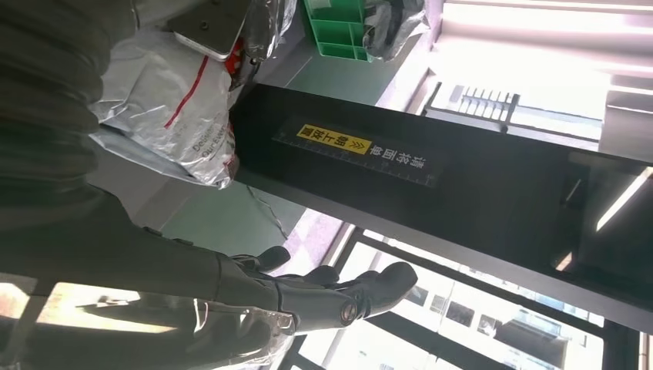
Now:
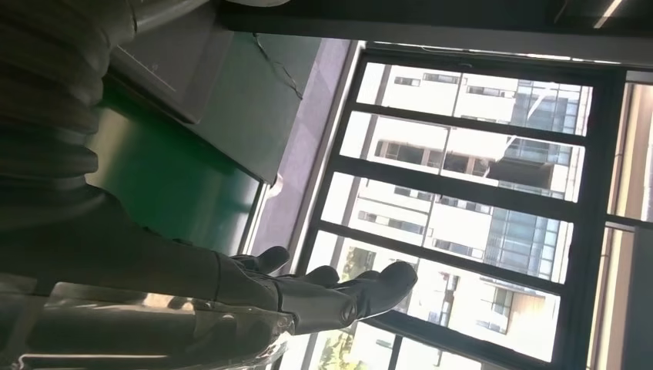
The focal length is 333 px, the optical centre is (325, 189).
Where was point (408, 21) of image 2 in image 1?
[382, 216]
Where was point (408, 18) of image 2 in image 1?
[382, 213]
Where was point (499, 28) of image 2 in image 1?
[494, 253]
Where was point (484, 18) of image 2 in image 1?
[475, 235]
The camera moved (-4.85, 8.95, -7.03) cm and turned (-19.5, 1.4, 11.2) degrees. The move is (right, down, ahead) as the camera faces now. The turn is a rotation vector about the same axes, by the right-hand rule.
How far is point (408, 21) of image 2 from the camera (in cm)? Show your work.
Same point in image 1: (382, 216)
Lens distortion: small
Corrected for the turn = (382, 216) rotated by (19.5, -1.4, -11.2) degrees = (368, 90)
Parallax in y = 90 - 21 = 69 px
Pixels from centre = 90 - 189 = -99 px
Depth = (focal length · move down - pixels from centre · move ahead) / parallax = (333 · 8.95 - (-99) · (-7.03)) / 69 = (2980.35 - 695.97) / 69 = 2284.38 / 69 = 33.1 cm
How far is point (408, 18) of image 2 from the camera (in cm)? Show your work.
Same point in image 1: (382, 213)
Lens distortion: small
Corrected for the turn = (382, 213) rotated by (19.5, -1.4, -11.2) degrees = (368, 87)
Parallax in y = 87 - 18 = 69 px
Pixels from centre = 87 - 189 = -102 px
Depth = (focal length · move down - pixels from centre · move ahead) / parallax = (333 · 8.95 - (-102) · (-7.03)) / 69 = (2980.35 - 717.06) / 69 = 2263.29 / 69 = 32.8 cm
